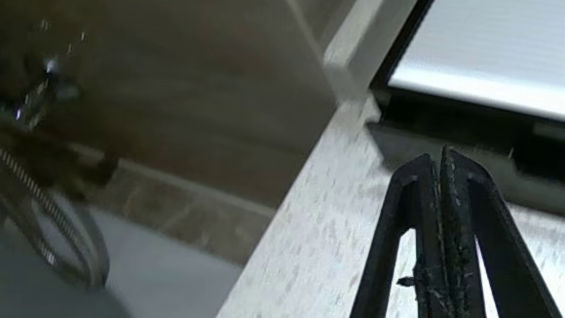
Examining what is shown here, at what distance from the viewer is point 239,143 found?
2.017 ft

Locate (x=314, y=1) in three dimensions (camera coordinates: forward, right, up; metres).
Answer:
(0.373, 0.020, 0.090)

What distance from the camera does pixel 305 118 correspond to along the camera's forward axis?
0.49 m

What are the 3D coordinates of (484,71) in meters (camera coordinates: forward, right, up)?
(0.319, 0.104, 0.045)

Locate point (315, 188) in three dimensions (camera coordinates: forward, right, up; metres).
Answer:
(0.406, 0.022, -0.018)

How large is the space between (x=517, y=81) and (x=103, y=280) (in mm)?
582

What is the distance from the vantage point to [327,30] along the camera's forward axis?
0.40 m

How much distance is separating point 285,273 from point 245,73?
0.515ft

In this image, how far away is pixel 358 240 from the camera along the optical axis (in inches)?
14.69

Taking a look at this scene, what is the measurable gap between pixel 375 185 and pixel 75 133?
22.94 inches

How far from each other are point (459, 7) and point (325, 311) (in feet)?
0.61

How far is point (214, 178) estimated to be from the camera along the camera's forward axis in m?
0.76

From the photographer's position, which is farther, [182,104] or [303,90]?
[182,104]

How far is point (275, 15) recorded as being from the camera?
14.74 inches

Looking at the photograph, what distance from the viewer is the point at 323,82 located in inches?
16.73

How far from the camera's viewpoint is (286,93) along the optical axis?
46.2 cm

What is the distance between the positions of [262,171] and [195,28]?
23.8 centimetres

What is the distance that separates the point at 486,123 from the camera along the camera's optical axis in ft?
1.01

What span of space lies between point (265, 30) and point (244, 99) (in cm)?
12.0
